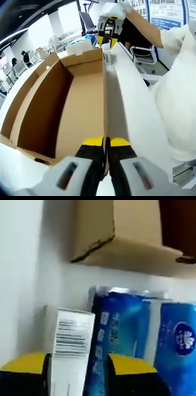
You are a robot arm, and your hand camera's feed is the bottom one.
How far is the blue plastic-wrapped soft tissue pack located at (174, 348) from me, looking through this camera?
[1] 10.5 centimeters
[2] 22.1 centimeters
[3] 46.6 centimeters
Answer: 1
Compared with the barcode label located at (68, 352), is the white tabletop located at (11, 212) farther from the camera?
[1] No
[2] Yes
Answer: 2
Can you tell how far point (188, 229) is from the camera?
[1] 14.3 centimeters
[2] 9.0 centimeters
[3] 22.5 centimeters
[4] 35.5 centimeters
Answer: 3
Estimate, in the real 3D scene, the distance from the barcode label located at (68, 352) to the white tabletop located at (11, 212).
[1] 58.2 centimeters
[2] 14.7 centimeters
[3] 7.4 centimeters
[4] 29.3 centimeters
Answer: 2
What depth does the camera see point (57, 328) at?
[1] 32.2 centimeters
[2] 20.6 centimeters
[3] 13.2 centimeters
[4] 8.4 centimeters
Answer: 3
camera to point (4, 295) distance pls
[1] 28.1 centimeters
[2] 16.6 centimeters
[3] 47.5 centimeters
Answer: 2
